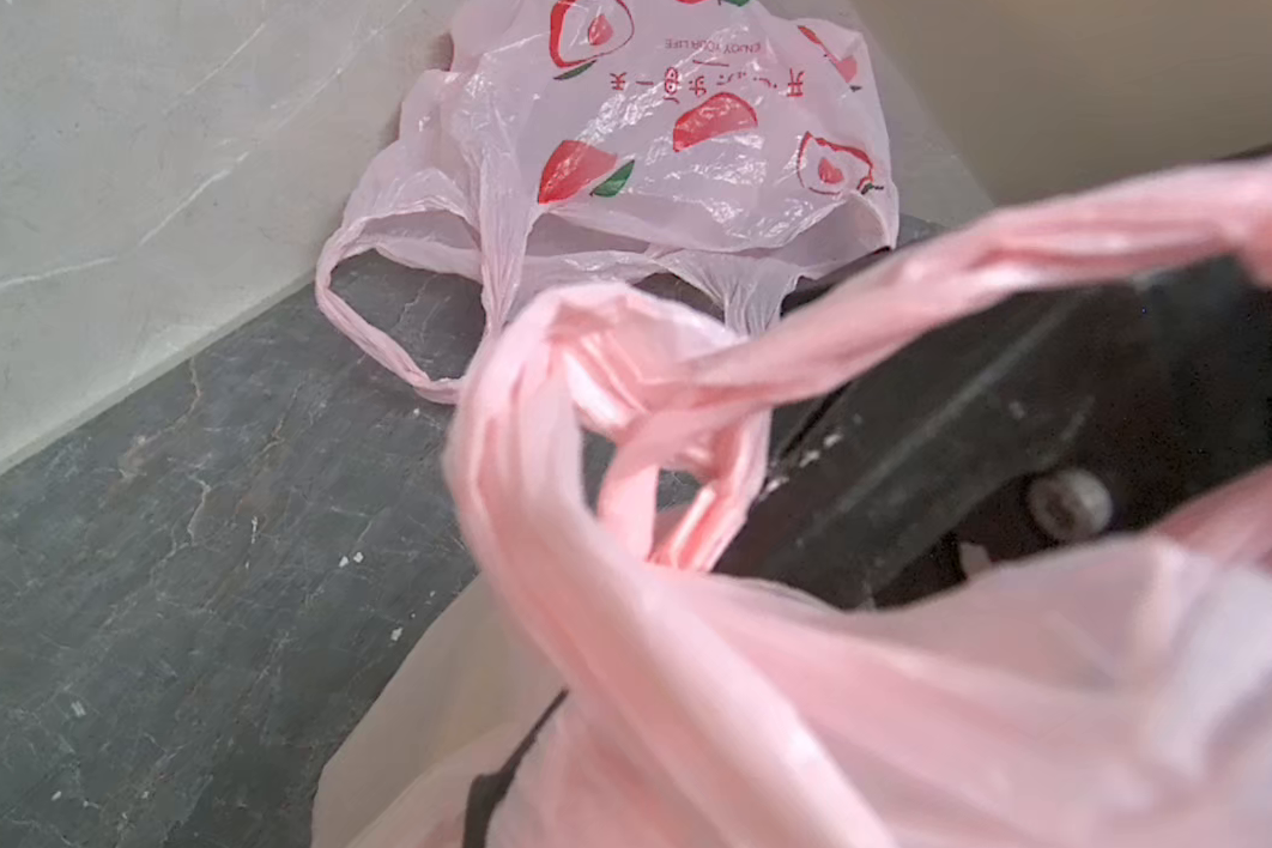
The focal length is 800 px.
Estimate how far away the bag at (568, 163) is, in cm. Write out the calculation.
Physical span ≈ 36.8 cm
Opposite edges: (346, 213), (878, 95)
Span in pixels = √((878 - 346)² + (213 - 95)²) = 545 px
Distance from the camera = focal length × physical span / span in pixels = 800 × 36.8 / 545 = 54.0 cm
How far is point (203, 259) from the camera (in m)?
0.551
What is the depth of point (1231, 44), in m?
0.074
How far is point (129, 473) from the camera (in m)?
0.452
